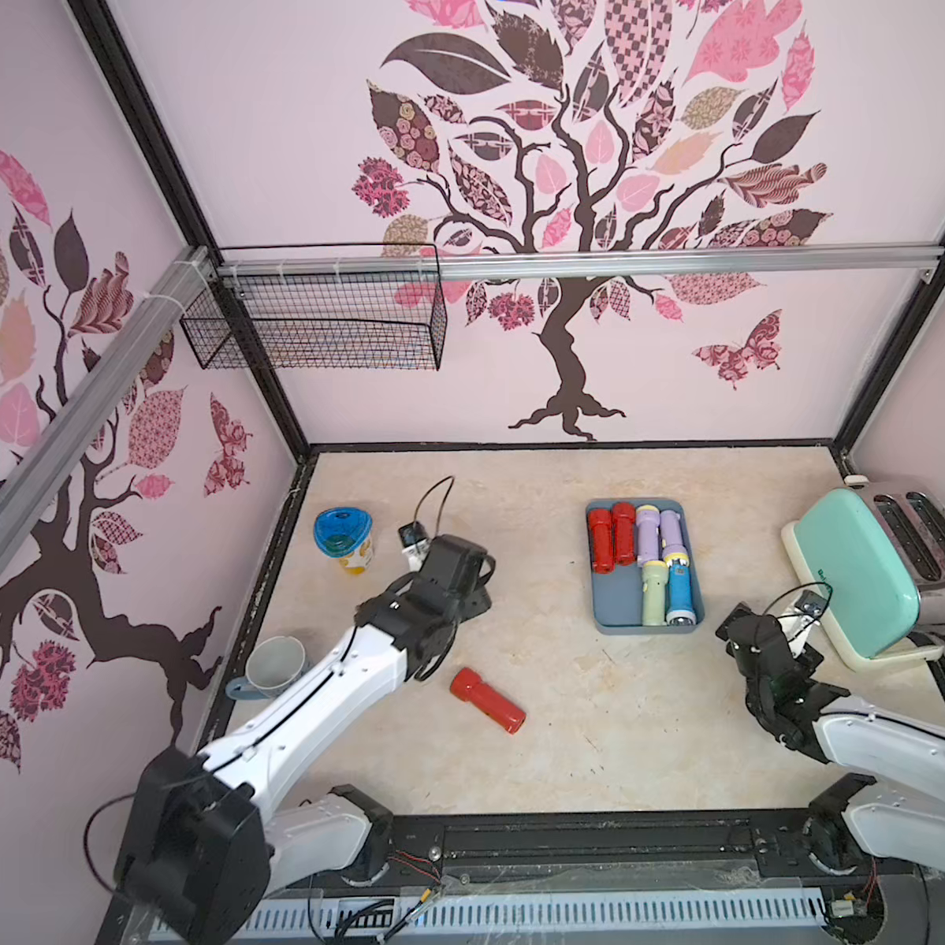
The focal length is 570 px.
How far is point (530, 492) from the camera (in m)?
1.162
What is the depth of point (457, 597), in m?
0.649
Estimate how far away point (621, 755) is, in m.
0.835
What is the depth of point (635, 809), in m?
0.796
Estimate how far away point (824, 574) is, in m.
0.945
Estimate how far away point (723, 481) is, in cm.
118.3
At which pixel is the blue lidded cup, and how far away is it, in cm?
(345, 533), 96.6 cm
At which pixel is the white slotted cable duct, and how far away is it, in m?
(786, 903), 0.720 m
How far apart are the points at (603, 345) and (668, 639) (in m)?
0.566
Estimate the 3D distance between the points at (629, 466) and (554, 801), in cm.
66.4
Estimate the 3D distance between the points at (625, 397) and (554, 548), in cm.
36.8
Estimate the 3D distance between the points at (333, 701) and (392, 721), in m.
0.433
